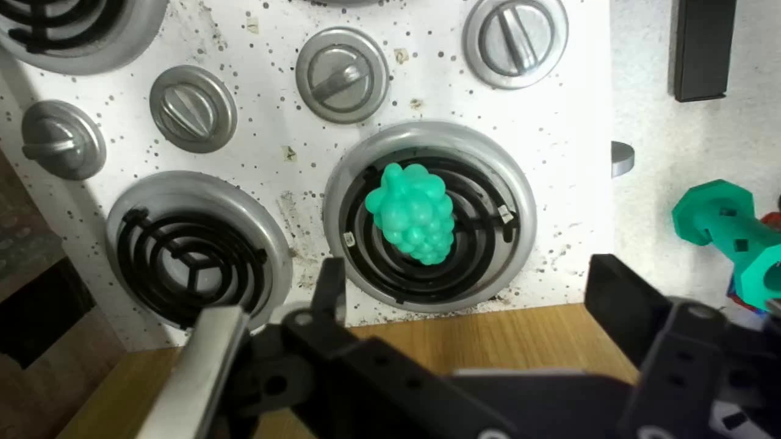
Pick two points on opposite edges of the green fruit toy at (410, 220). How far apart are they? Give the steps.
True span ≈ 4.4 cm
Edge pixels: (393, 246), (439, 177)
Span in the image = sqrt((439 - 393)^2 + (246 - 177)^2) = 83 px
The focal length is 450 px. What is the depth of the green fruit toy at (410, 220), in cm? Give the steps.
Depth = focal length * true span / span in the image = 450 * 4.4 / 83 = 23.9 cm
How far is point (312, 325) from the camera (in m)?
0.108
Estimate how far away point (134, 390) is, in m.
0.338
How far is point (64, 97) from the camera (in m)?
0.282
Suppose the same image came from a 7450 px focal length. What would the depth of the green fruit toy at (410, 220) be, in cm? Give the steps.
Depth = focal length * true span / span in the image = 7450 * 4.4 / 83 = 394.9 cm
